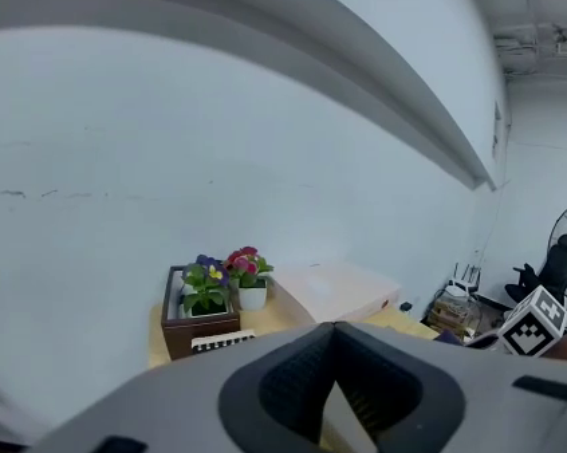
Input: Where along the depth axis is pixel (260, 118), counting from the camera?
a: 0.814 m
b: 0.464 m
Output: b
Input: Where along the depth axis is pixel (201, 225), counting from the camera?
a: 0.944 m
b: 0.234 m
c: 0.470 m
Output: c
Input: Where along the depth axis is pixel (290, 122), counting from the camera?
a: 0.133 m
b: 0.258 m
c: 0.498 m
Output: c
Input: Where along the depth axis is pixel (168, 253), counting from the camera?
a: 0.448 m
b: 0.918 m
c: 1.880 m
Output: a
Input: Where along the depth axis is pixel (428, 56), counting from the camera?
a: 0.450 m
b: 0.279 m
c: 0.107 m
d: 0.172 m
Output: a
Input: Where along the depth axis is pixel (244, 185), counting from the camera?
a: 0.493 m
b: 1.110 m
c: 0.740 m
d: 0.329 m
Output: a
Input: So how far away from us is pixel (406, 133) in this picture?
a: 3.045 m
b: 0.718 m
c: 1.478 m
d: 6.272 m
Output: b
